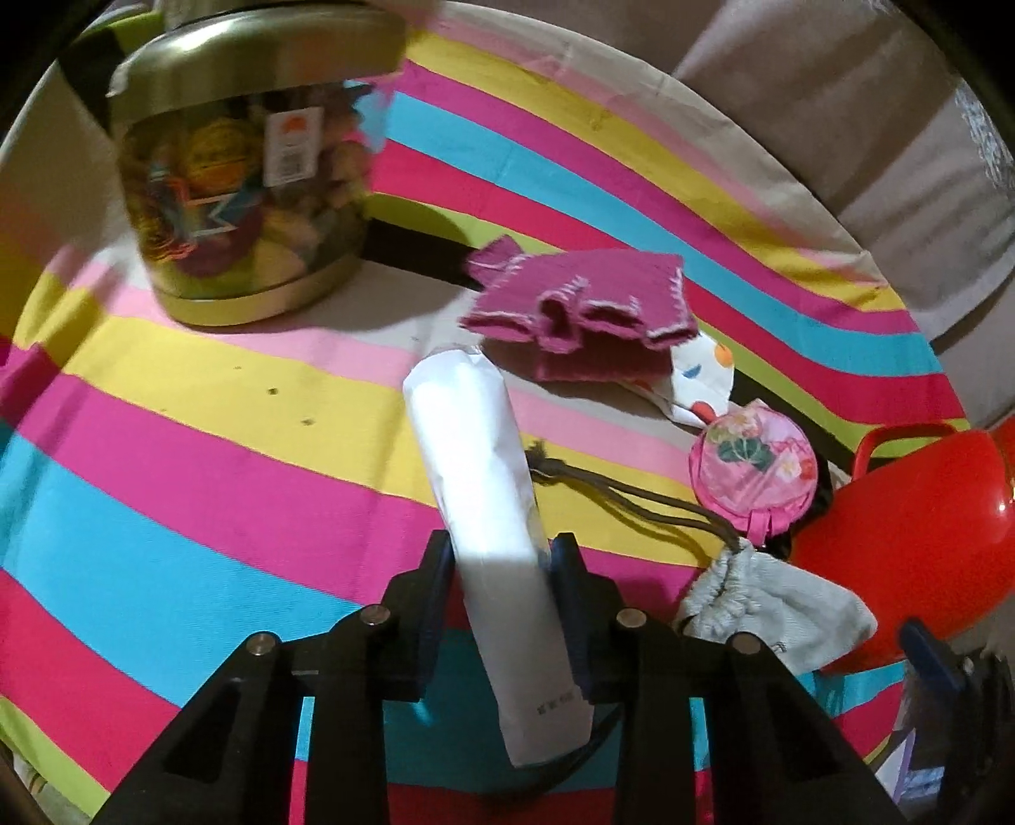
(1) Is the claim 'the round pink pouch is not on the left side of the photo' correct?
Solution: yes
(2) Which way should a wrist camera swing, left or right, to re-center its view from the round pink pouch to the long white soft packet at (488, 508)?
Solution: left
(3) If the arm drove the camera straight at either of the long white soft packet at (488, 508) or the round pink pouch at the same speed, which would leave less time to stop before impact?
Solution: the long white soft packet
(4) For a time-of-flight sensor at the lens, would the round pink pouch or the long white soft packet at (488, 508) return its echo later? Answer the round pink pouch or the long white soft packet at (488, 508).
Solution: the round pink pouch
